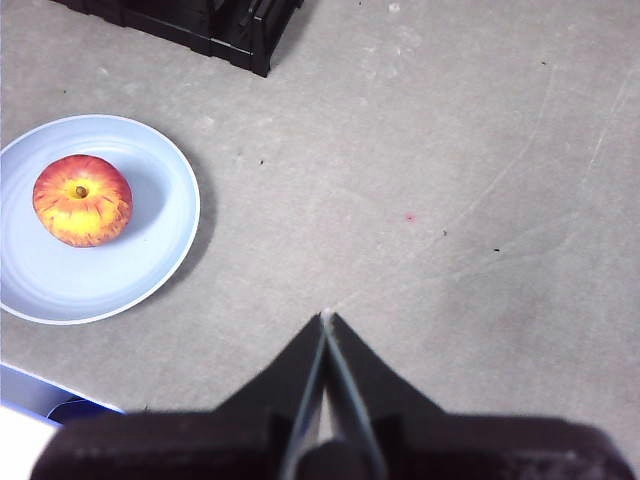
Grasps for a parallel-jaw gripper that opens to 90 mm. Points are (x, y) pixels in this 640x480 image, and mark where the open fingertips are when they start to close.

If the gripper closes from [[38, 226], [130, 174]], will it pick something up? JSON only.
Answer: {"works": true}

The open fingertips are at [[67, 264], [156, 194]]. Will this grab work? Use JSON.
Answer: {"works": false, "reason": "slips"}

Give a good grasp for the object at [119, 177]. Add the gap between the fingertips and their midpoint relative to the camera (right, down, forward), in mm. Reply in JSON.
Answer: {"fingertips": [[44, 241], [131, 171]], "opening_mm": 90, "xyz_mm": [-202, -28, 384]}

